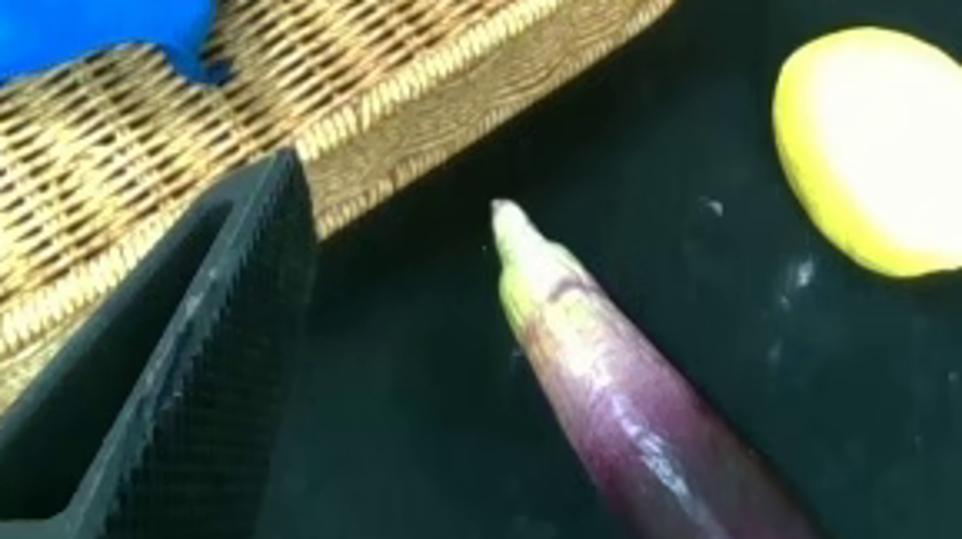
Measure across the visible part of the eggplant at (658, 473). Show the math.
Actual span ~ 3.8 cm
Endpoints: (614, 508), (725, 423)
Span in pixels = sqrt((725 - 614)**2 + (508 - 423)**2) = 140 px
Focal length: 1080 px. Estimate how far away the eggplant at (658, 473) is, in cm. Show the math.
Depth = focal length * actual span / span in pixels = 1080 * 3.8 / 140 = 29.3 cm
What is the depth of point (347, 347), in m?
0.322
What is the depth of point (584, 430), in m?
0.299
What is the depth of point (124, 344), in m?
0.089
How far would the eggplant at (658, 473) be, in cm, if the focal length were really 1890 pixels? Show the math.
Depth = focal length * actual span / span in pixels = 1890 * 3.8 / 140 = 51.3 cm
